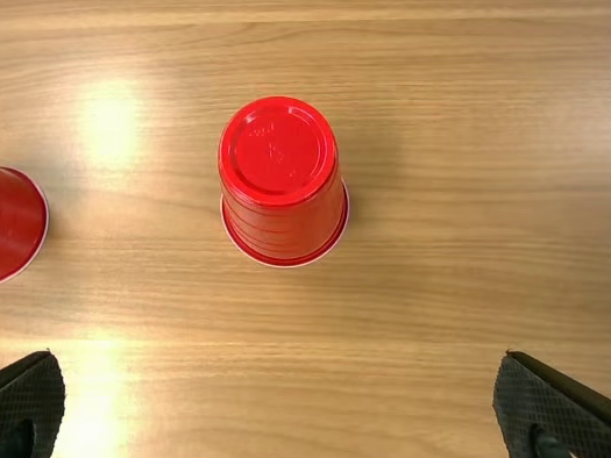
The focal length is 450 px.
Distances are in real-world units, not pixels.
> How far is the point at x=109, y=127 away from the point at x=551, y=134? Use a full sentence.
The 3D distance between the point at x=109, y=127 and the point at x=551, y=134 comes to 35 cm.
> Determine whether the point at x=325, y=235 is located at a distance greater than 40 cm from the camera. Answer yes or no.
No
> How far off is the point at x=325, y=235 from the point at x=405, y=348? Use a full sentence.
The distance of the point at x=405, y=348 from the point at x=325, y=235 is about 10 cm.
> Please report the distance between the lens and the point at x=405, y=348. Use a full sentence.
Looking through the camera, the point at x=405, y=348 is about 33 cm away.
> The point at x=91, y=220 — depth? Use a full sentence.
Seen from the camera, the point at x=91, y=220 lies at a depth of 34 cm.
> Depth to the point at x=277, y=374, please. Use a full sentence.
The camera is separated from the point at x=277, y=374 by 32 cm.
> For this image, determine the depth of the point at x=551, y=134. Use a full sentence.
The estimated depth of the point at x=551, y=134 from the camera is 36 cm.
